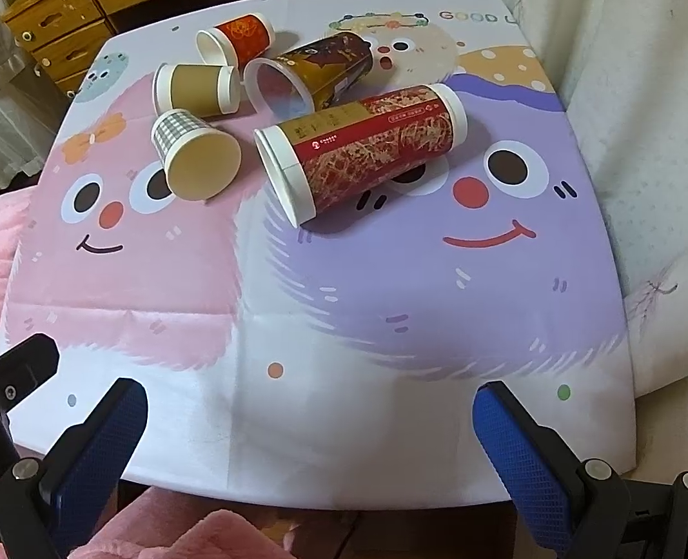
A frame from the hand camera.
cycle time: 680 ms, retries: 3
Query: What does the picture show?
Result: Several cups lie on a table covered with a cartoon-face cloth, with a gripper's two blue-padded fingers in the foreground.
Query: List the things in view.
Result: Cups, cartoon tablecloth, gripper fingers, wooden drawers, pale curtain, pink fabric
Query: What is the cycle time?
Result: The cycle time is 680 ms.
Query: what is distance of the grey checked cup at (196, 153) to the camera
Result: 0.324 m
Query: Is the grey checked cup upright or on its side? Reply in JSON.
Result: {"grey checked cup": "on its side"}
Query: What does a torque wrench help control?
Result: How tightly a bolt is turned
